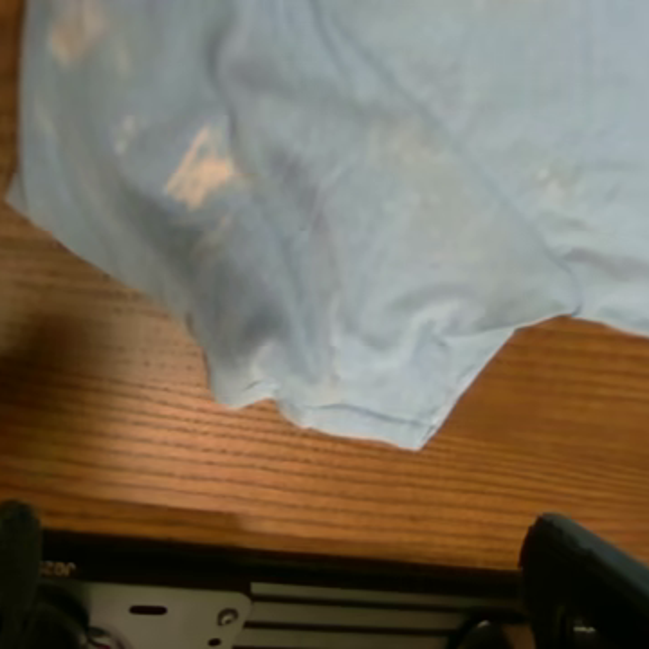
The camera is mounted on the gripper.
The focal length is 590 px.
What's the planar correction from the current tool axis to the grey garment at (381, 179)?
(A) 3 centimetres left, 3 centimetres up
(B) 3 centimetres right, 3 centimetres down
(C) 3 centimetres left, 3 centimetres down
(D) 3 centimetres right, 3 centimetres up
(D) 3 centimetres right, 3 centimetres up
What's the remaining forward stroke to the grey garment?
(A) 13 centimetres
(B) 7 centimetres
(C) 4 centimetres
(A) 13 centimetres
